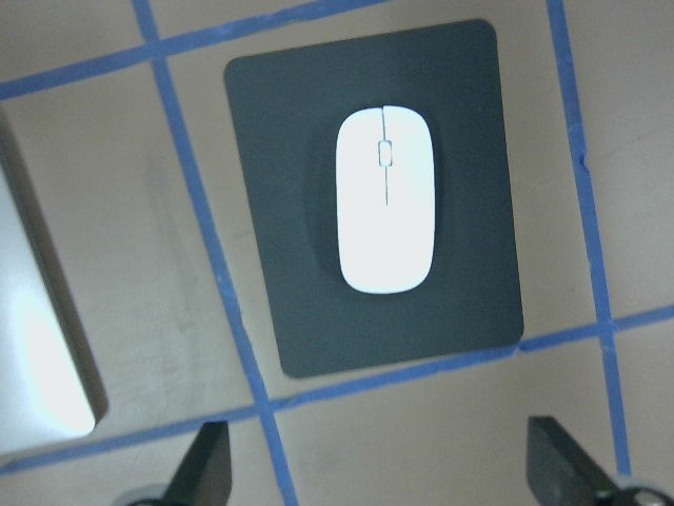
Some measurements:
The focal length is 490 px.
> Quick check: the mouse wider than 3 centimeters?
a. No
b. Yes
b.
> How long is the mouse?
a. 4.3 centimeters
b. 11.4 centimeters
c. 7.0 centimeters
b.
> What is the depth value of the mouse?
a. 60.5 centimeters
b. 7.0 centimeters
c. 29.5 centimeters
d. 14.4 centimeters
c.
